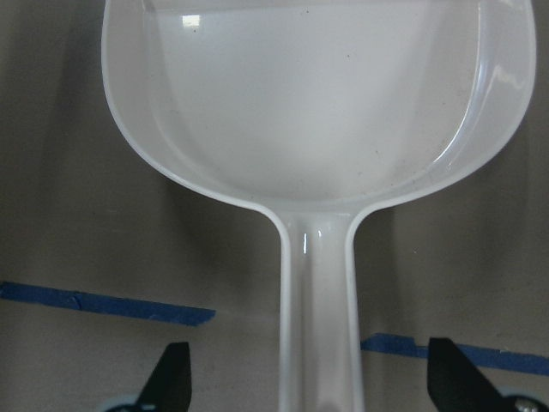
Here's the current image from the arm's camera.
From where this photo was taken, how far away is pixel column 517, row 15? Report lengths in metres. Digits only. 0.223
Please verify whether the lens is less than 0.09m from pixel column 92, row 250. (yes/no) No.
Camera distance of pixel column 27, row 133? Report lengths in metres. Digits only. 0.249
